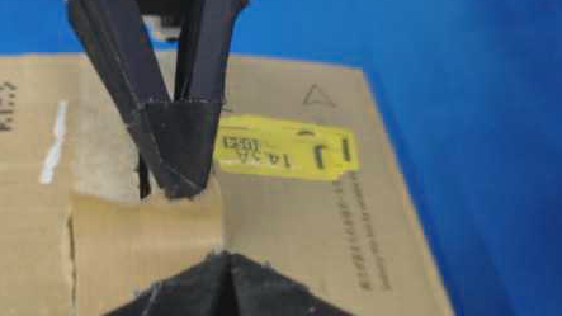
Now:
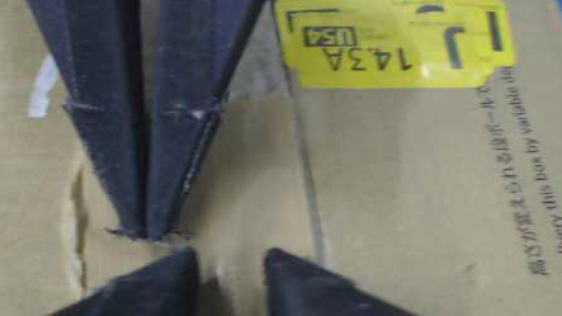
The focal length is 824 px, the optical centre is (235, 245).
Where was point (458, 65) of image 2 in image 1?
[322, 167]
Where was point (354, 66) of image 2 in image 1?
[255, 162]
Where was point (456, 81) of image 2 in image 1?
[319, 176]
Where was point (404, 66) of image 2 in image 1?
[287, 164]
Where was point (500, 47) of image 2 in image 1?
[349, 159]
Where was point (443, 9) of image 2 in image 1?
[313, 134]
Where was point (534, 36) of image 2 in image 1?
[372, 153]
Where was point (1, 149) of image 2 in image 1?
[23, 204]
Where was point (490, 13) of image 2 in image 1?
[343, 139]
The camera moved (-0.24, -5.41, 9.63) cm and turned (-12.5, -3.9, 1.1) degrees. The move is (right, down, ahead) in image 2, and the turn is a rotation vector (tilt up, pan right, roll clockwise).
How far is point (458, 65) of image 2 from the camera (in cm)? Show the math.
Match in image 1: (322, 167)
Lens distortion: small
Corrected for the turn = (322, 167) rotated by (12.5, 3.9, -1.1) degrees = (381, -25)
Parallax in y = -25 - 65 = -90 px
Pixels from centre = -25 - 245 = -270 px
Depth = (focal length * move down - pixels from centre * move ahead) / parallax = (824 * (-5.41) - (-270) * 9.63) / (-90) = (-4457.84 - (-2600.1)) / (-90) = -1857.74 / (-90) = 20.6 cm
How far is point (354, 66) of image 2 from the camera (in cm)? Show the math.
Match in image 1: (255, 162)
Lens distortion: small
Corrected for the turn = (255, 162) rotated by (12.5, 3.9, -1.1) degrees = (310, -28)
Parallax in y = -28 - 66 = -94 px
Pixels from centre = -28 - 245 = -273 px
Depth = (focal length * move down - pixels from centre * move ahead) / parallax = (824 * (-5.41) - (-273) * 9.63) / (-94) = (-4457.84 - (-2628.99)) / (-94) = -1828.85 / (-94) = 19.5 cm
